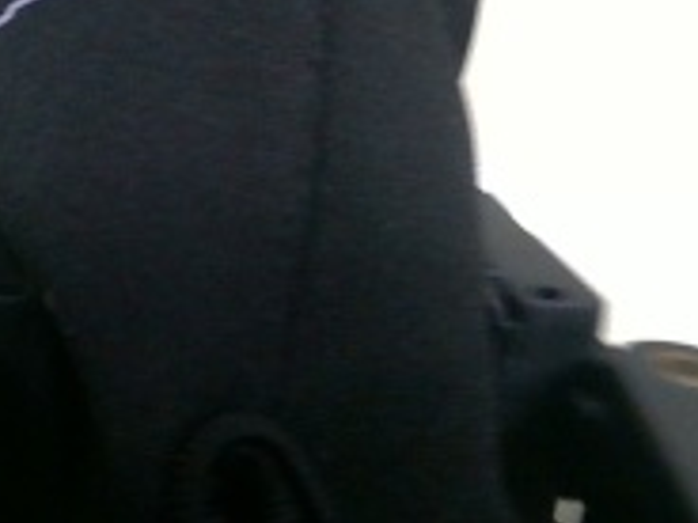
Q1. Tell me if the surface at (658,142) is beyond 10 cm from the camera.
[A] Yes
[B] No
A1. A

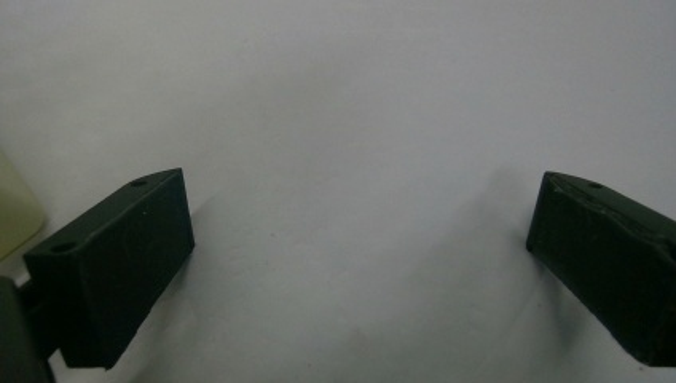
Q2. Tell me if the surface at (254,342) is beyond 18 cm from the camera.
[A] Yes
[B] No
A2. B

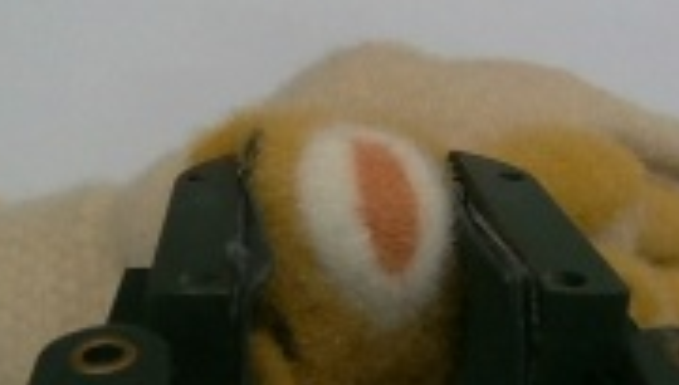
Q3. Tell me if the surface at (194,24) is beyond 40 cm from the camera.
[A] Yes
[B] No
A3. B

